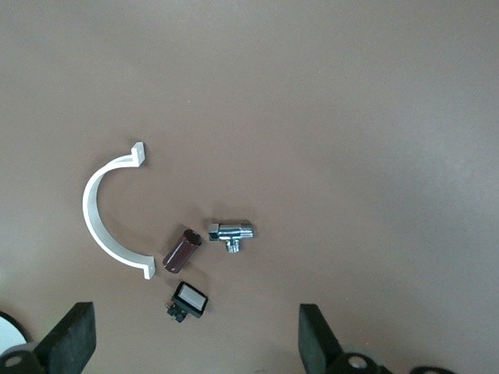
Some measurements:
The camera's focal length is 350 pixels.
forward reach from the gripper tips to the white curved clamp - 0.34 m.
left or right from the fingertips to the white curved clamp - Left.
